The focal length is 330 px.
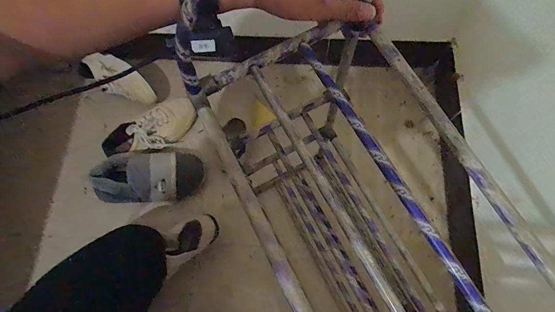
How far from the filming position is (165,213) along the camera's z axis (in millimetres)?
812

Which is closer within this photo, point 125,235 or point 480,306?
point 480,306

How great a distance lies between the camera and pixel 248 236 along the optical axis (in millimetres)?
808

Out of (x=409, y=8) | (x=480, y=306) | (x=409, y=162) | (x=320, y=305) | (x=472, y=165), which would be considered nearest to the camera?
(x=480, y=306)

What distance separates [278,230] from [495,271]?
1.482ft

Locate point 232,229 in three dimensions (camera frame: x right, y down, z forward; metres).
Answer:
(-0.110, 0.181, 0.812)

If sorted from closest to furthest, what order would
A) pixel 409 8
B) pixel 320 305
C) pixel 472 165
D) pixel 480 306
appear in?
pixel 480 306 → pixel 472 165 → pixel 409 8 → pixel 320 305

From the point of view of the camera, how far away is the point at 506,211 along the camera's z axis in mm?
298

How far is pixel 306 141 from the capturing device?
2.238 feet

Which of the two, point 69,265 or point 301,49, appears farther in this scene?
point 69,265

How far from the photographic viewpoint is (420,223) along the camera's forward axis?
0.993ft

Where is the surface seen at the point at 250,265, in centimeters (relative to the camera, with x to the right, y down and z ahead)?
(-6.5, 26.3, 79.4)

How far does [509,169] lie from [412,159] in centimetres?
26.6

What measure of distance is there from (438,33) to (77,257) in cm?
91.2

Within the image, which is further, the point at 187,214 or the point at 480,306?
the point at 187,214

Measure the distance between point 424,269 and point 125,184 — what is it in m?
0.729

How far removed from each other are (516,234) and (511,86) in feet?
1.489

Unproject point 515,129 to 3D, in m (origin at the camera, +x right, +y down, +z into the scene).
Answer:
(0.439, -0.049, 0.609)

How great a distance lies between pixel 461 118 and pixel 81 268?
33.67 inches

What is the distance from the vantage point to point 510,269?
1.926 ft

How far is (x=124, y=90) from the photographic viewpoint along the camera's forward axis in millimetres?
837

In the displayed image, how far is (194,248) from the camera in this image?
0.724 metres

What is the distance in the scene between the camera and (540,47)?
0.560 m
